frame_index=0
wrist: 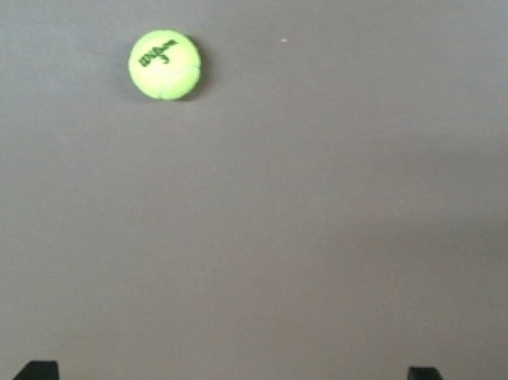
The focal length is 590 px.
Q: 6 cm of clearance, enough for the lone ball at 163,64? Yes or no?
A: no
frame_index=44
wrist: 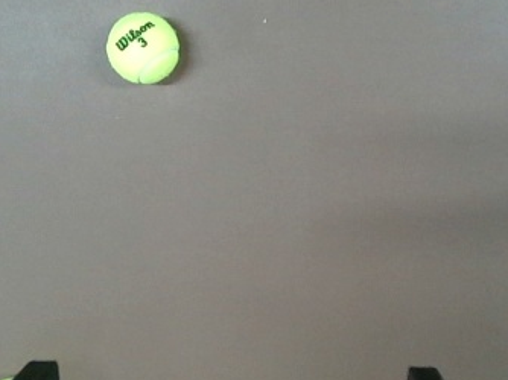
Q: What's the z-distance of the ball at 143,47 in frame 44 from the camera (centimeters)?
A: 55.0
